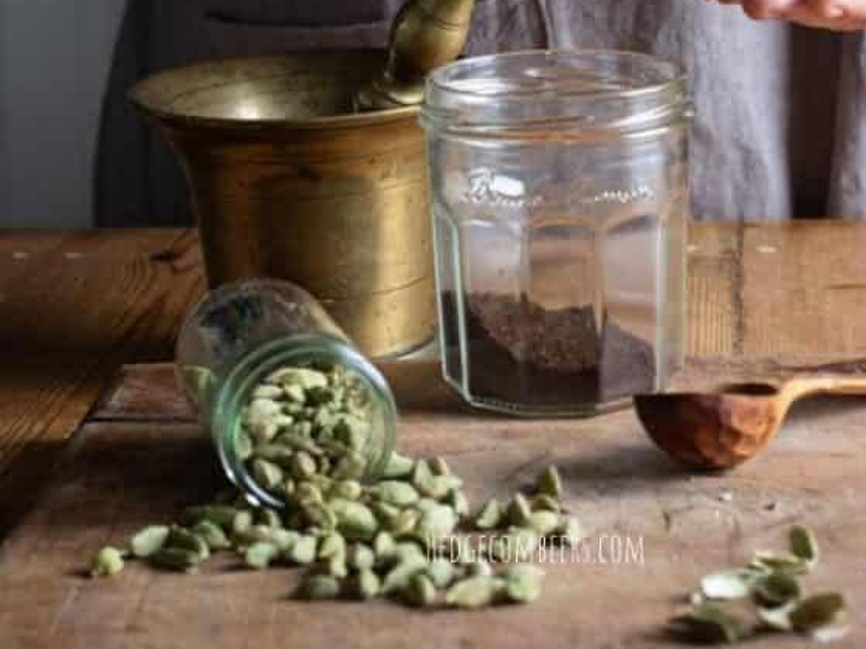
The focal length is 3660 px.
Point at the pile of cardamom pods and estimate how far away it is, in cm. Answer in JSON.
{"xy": [357, 516], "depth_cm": 104.3}
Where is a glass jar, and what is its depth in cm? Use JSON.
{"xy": [556, 226], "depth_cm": 113.9}
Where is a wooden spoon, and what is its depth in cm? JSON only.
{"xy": [769, 405], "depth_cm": 108.2}
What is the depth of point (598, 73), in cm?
119.8
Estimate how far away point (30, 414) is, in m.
1.17
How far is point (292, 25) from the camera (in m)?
1.43
